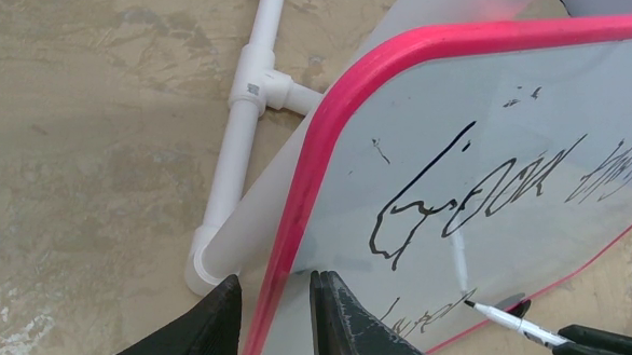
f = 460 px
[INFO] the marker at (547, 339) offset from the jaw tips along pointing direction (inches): 1.9
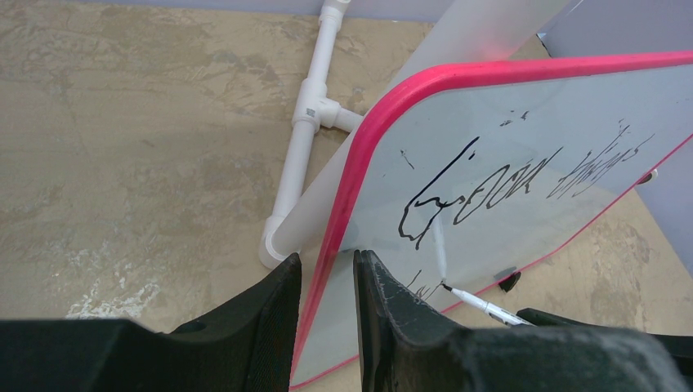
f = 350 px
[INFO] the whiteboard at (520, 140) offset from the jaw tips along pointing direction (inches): 1.4
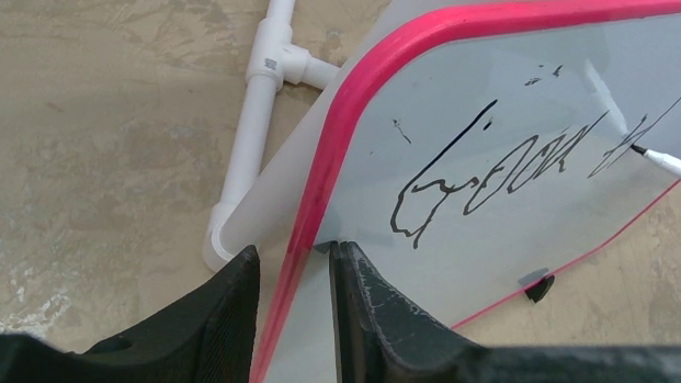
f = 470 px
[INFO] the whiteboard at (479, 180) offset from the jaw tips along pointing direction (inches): 1.2
